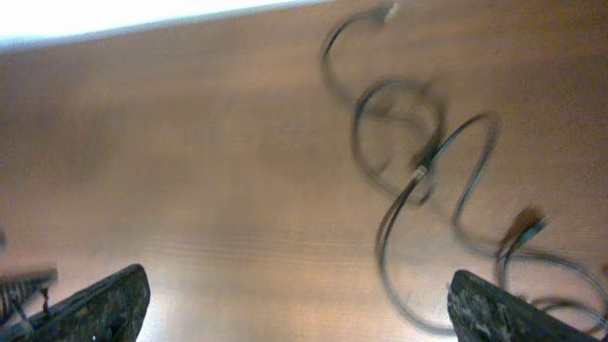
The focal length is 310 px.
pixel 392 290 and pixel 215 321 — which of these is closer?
pixel 392 290

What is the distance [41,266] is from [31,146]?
0.230 metres

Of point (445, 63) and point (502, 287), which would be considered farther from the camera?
point (445, 63)

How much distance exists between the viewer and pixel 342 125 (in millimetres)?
468

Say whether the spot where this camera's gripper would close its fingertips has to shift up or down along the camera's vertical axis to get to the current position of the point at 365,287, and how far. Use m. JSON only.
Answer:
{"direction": "down", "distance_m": 0.128}

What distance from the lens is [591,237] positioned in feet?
1.252

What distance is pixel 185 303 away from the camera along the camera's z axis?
19.01 inches

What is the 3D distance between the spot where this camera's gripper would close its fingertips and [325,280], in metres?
0.371

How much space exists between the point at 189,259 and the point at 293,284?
17.3 centimetres

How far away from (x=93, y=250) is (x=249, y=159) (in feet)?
1.058

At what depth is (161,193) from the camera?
519mm

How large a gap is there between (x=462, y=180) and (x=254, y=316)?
0.356m

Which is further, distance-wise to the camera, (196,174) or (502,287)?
(196,174)

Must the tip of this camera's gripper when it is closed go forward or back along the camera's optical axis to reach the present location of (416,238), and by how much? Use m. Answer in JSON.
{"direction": "forward", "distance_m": 0.329}

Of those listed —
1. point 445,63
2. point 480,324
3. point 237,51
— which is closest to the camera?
point 480,324

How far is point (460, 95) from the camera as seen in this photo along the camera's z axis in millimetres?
437

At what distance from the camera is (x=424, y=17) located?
0.463m

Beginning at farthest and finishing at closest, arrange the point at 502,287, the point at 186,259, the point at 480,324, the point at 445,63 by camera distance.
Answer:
the point at 186,259
the point at 445,63
the point at 502,287
the point at 480,324

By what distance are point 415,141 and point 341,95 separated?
5.11 inches

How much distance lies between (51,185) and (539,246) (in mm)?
795

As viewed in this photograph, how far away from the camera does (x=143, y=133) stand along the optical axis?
1.782 ft

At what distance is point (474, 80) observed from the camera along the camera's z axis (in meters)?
0.436

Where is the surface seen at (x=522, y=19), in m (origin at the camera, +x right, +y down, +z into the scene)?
(0.314, -0.214, 0.433)

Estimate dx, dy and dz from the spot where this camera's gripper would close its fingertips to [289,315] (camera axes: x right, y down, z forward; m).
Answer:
(-0.017, 0.176, 0.351)

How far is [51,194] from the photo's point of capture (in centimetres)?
56.9

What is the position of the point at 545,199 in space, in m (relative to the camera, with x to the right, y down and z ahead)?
(0.318, 0.038, 0.397)

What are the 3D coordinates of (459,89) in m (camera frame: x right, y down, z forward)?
(0.226, -0.115, 0.438)
